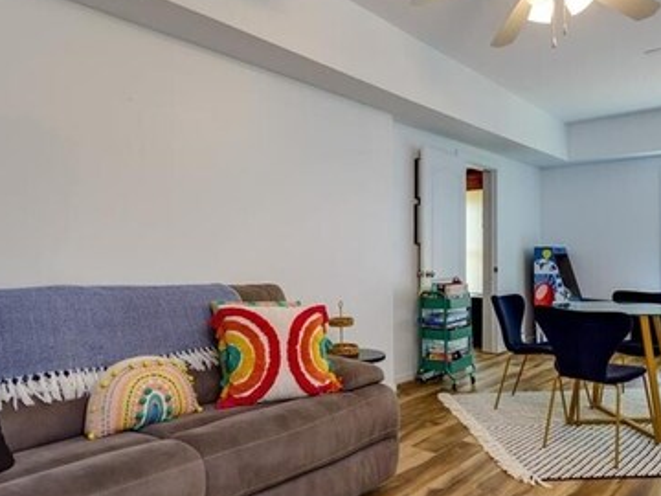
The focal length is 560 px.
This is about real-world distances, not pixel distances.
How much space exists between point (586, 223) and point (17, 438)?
6.38 m

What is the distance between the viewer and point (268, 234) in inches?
136

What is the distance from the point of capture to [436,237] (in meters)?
5.09

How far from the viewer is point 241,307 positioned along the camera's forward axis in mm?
2590

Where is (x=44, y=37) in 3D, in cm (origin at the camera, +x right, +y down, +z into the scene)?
(-126, -93, 252)

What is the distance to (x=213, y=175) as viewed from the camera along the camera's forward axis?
3.16 m

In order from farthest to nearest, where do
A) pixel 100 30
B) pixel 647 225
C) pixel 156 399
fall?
1. pixel 647 225
2. pixel 100 30
3. pixel 156 399

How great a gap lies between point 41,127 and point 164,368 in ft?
3.92

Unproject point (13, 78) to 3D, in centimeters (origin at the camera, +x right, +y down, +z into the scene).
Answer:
(-134, -72, 243)

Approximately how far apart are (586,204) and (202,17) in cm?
548

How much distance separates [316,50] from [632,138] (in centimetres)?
431

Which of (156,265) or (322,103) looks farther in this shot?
(322,103)

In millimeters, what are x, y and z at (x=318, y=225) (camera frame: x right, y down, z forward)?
(-75, -157, 3778)

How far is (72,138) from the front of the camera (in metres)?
2.60

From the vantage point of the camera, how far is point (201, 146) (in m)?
3.10

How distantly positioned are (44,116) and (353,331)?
2.39 m

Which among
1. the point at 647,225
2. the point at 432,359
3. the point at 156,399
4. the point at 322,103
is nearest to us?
the point at 156,399

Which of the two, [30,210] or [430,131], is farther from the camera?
[430,131]

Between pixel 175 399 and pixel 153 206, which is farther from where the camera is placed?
pixel 153 206

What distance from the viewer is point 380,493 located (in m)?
2.60

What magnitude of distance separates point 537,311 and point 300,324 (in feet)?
4.97

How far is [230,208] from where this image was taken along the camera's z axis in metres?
3.24

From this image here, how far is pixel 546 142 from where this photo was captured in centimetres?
595
